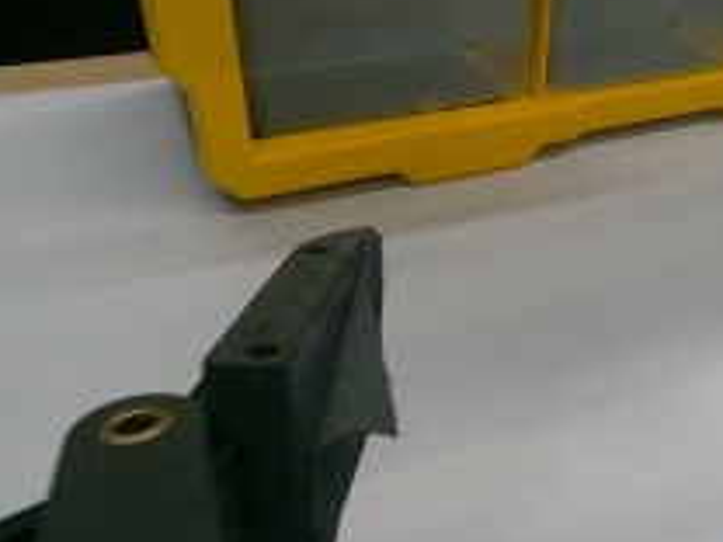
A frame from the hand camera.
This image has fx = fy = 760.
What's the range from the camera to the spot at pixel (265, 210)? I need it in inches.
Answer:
I'd estimate 12 inches.
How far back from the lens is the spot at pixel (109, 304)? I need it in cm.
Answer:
It's roughly 25 centimetres from the lens.
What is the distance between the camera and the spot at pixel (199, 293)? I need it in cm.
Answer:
Close to 26 centimetres.
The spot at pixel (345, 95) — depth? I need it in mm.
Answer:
Somewhere near 292 millimetres.
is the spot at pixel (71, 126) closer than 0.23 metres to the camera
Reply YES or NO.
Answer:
NO
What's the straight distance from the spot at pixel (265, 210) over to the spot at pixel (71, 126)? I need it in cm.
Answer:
Somewhere around 12 centimetres.
